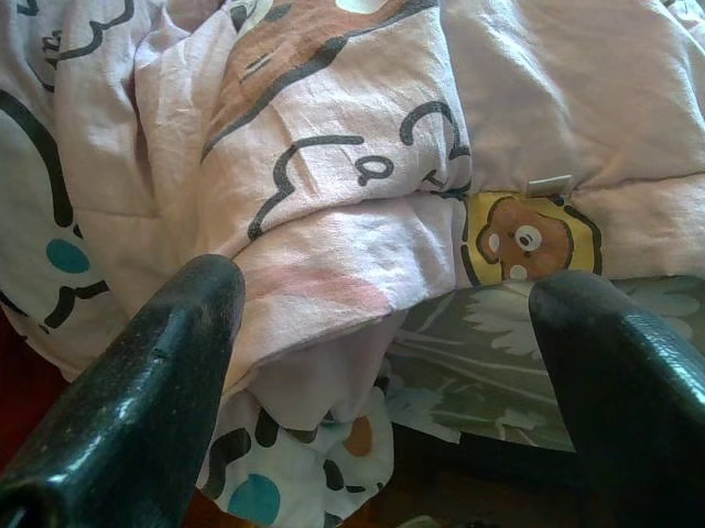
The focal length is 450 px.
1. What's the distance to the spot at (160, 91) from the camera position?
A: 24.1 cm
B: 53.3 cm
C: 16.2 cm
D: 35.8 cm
A
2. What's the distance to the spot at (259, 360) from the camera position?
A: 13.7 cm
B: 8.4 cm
A
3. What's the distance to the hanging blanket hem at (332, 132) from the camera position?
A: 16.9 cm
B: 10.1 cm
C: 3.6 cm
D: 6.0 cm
A
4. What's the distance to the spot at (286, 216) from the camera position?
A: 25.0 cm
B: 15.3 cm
B
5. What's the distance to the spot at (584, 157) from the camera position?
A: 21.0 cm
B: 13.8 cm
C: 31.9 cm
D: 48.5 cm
A
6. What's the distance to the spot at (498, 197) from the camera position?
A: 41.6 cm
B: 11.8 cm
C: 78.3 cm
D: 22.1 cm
D
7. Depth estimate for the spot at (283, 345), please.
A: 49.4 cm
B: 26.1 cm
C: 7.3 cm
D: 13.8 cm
D
